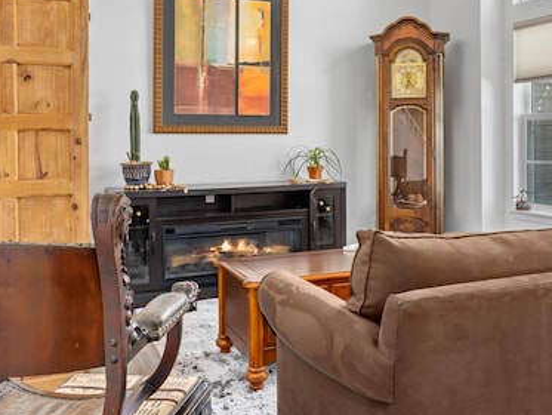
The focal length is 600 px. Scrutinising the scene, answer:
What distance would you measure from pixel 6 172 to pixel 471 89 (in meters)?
4.01

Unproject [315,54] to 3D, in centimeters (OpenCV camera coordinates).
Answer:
(36, -139, 535)

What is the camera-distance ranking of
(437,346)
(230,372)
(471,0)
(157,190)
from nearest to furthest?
(437,346) → (230,372) → (157,190) → (471,0)

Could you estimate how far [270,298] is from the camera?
215 cm

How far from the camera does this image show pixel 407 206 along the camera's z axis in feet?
17.4

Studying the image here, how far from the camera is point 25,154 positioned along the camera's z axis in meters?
2.57

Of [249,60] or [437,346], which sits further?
[249,60]

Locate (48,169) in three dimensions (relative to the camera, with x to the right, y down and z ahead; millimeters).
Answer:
(-993, -166, 2601)

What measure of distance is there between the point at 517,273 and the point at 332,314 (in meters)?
0.56

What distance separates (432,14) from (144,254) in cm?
357

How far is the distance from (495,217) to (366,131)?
1.38m

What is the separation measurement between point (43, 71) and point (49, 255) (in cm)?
167

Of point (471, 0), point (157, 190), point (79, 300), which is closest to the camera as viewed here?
point (79, 300)

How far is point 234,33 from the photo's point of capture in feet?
16.4

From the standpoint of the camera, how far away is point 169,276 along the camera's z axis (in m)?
4.51

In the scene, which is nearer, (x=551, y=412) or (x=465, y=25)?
(x=551, y=412)

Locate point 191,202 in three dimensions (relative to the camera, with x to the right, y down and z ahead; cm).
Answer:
(-66, -4, 467)

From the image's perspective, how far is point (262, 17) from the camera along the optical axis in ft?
16.7

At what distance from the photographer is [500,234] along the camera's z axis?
1.84m

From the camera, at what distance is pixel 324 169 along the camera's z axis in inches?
213

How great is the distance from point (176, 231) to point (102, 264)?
3353 mm

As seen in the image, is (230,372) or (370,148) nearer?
(230,372)

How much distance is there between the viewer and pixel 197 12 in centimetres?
487
